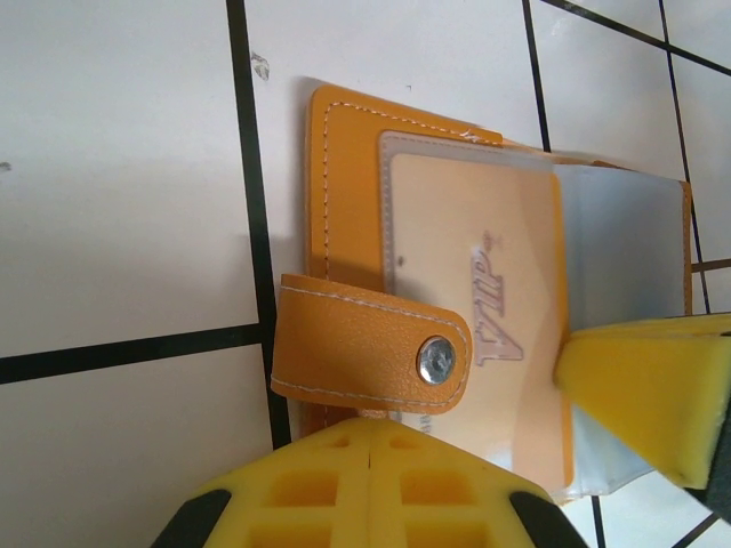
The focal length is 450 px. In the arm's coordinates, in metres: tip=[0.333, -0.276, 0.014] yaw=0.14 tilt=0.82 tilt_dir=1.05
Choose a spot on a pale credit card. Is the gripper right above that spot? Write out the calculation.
Pale credit card: at (480, 331)
Going straight down, the gripper lands at: (354, 436)
Offset right in the picture ≈ 0.029 m
Offset up in the picture ≈ 0.023 m
Picture right, in the arm's axes = (cos(yaw), sin(yaw)) = (cos(0.14), sin(0.14)) = (0.990, 0.140)
Picture up, in the arm's axes = (-sin(yaw), cos(yaw)) = (-0.140, 0.990)
Move = offset right · picture right + offset up · picture up = 0.029 · (0.990, 0.140) + 0.023 · (-0.140, 0.990) = (0.025, 0.027) m
Target = tip + move = (0.333, -0.276) + (0.025, 0.027) = (0.358, -0.249) m
Distance to move = √(0.025² + 0.027²) = 0.037 m
Lined up (within 0.02 m)? 0.037 ≥ 0.02, so no
